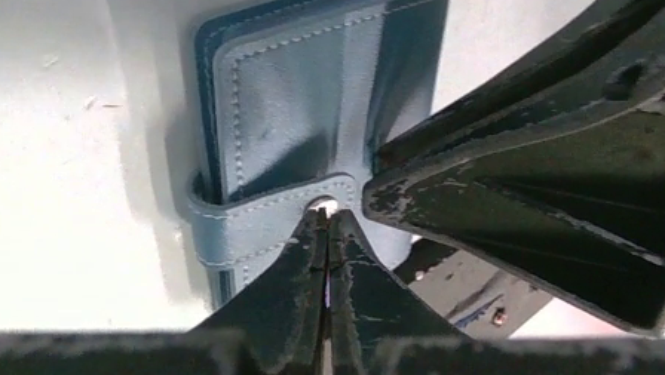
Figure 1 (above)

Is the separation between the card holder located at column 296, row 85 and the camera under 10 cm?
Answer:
no
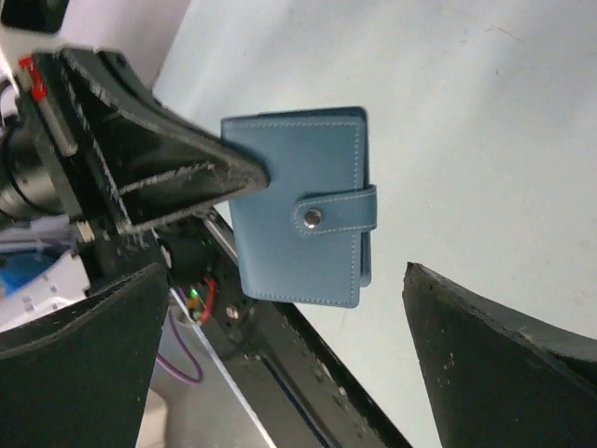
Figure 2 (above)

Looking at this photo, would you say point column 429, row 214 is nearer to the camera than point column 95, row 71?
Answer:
no
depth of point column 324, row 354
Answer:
41.6 cm
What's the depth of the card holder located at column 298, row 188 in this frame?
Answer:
22.0 cm
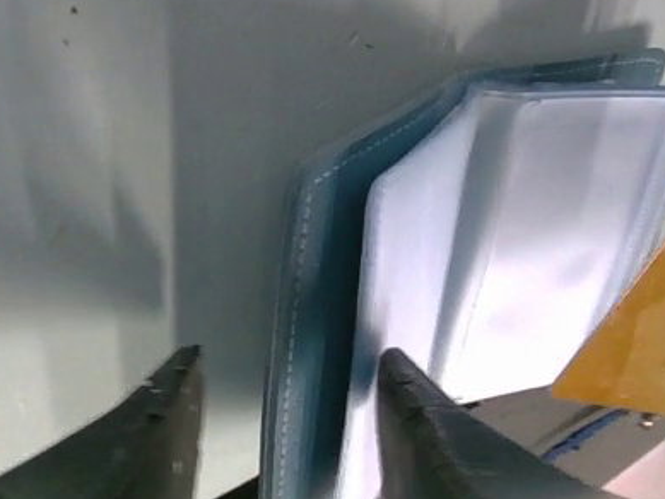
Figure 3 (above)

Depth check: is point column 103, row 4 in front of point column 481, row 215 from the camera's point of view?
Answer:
yes
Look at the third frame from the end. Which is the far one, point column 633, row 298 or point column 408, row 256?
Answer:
point column 408, row 256
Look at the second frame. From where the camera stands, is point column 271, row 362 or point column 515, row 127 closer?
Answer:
point column 515, row 127
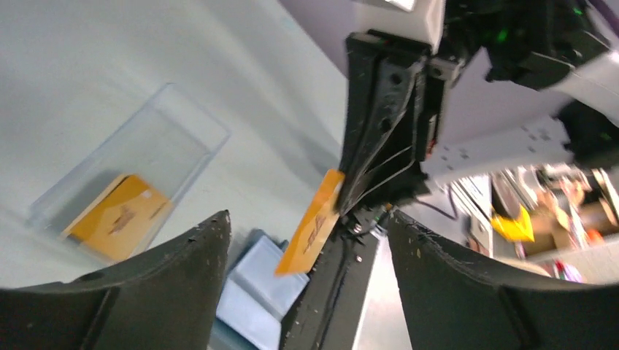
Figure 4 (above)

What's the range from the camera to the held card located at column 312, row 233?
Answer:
23.1 cm
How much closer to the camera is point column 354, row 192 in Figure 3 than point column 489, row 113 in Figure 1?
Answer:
3.1 cm
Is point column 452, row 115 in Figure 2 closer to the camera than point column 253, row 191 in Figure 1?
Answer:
no
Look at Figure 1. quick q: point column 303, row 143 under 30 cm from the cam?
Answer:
yes
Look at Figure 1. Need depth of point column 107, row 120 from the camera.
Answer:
14.0 cm
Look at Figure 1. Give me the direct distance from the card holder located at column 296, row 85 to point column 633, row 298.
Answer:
9.6 cm
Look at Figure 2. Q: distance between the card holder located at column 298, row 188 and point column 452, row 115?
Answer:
18.5 cm
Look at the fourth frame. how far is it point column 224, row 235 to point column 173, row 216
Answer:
28.1 cm
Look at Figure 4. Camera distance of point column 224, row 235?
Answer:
13.5 cm
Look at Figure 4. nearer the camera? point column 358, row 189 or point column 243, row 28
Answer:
point column 358, row 189
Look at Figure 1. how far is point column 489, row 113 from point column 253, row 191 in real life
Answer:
6.3 cm
